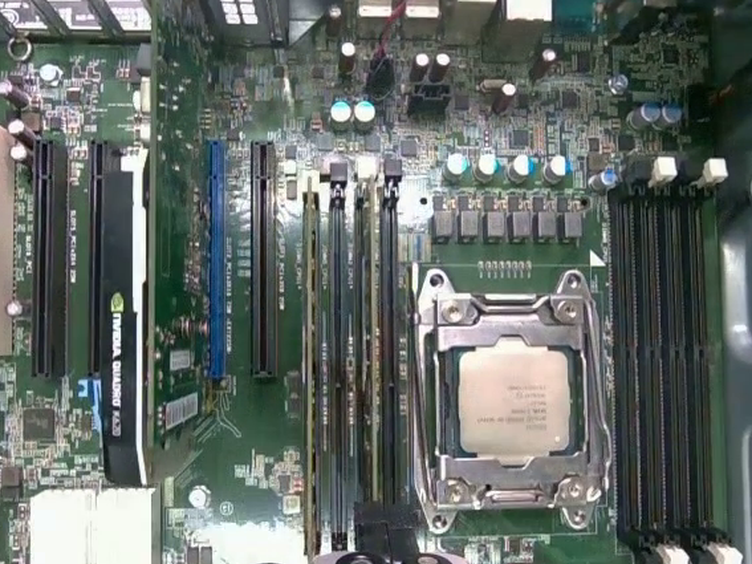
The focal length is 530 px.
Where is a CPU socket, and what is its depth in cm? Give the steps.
Location: (507, 390)
Edges: (412, 399), (602, 394)
Size in the image = sqrt((602 - 412)^2 + (399 - 394)^2) = 190 px
True size: about 7.6 cm
Depth = focal length * true size / size in the image = 530 * 7.6 / 190 = 21.2 cm
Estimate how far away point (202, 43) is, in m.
0.182
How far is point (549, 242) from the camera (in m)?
0.212
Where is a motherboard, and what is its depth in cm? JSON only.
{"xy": [389, 258], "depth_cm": 20.7}
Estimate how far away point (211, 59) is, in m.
0.199
